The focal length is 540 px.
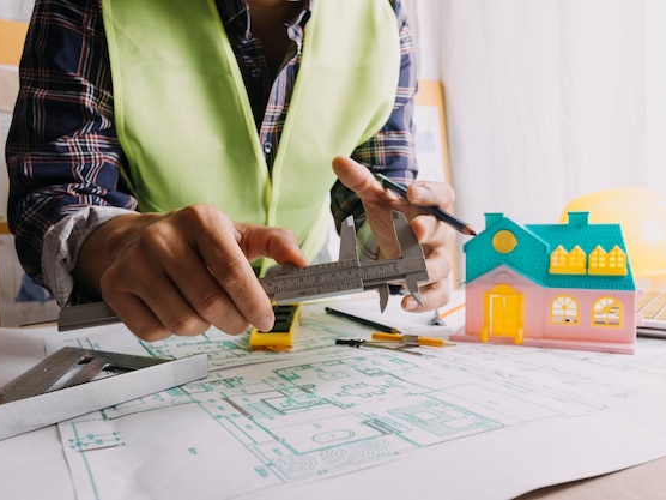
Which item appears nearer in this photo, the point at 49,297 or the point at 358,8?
the point at 358,8

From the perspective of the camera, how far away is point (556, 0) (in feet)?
4.43

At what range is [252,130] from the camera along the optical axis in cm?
90

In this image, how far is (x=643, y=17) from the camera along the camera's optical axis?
1.16 metres

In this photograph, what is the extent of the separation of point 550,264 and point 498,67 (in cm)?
106

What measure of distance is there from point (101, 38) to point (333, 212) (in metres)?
0.54

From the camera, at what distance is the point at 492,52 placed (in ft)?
5.25

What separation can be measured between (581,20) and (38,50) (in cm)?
116

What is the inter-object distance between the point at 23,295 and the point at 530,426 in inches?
49.5

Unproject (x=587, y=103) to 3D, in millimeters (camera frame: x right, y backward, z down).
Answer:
(617, -1305, -354)

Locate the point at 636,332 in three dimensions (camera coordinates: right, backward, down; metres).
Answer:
(0.40, -0.72, 0.11)

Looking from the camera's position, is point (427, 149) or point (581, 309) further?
point (427, 149)

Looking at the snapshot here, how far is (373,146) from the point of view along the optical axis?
3.54 feet

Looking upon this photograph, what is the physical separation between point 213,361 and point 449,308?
17.6 inches

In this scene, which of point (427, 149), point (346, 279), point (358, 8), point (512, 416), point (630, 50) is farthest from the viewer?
point (427, 149)

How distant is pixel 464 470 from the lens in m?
0.36

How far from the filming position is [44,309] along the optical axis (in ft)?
4.42

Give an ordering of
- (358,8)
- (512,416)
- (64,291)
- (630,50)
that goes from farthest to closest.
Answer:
1. (630,50)
2. (358,8)
3. (64,291)
4. (512,416)

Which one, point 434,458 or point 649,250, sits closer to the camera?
point 434,458

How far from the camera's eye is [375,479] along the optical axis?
347mm

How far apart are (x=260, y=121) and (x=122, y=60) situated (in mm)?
236

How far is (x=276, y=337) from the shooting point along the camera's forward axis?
0.67 meters

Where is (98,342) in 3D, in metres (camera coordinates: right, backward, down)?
(-0.30, -0.71, 0.12)
